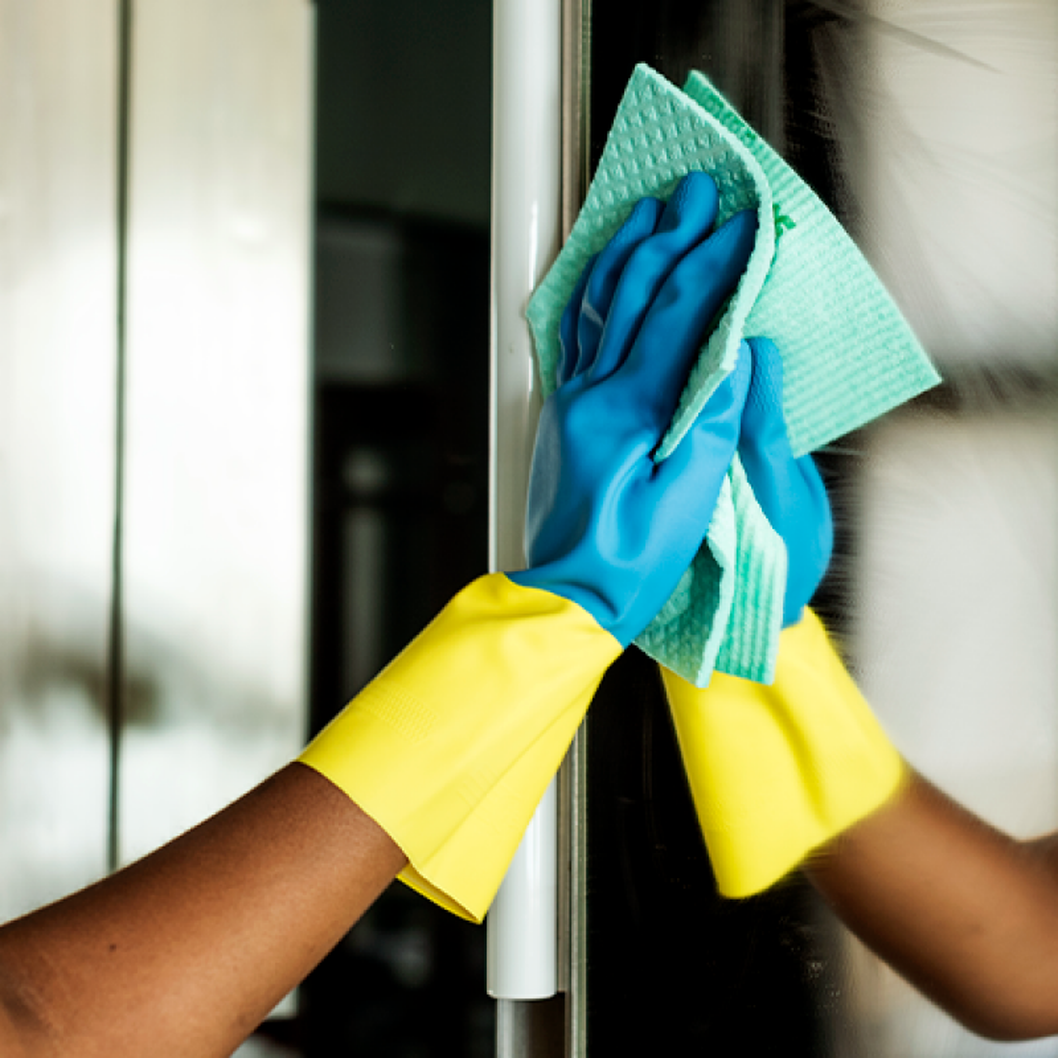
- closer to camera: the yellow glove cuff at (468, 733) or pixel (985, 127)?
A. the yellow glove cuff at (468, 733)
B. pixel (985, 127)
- B
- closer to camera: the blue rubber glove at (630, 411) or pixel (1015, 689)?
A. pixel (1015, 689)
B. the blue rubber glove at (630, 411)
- A
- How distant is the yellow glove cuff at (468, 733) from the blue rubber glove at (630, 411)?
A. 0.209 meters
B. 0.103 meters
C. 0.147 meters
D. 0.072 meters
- C
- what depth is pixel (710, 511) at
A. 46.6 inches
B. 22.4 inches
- B
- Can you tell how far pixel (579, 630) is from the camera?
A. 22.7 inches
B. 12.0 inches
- A
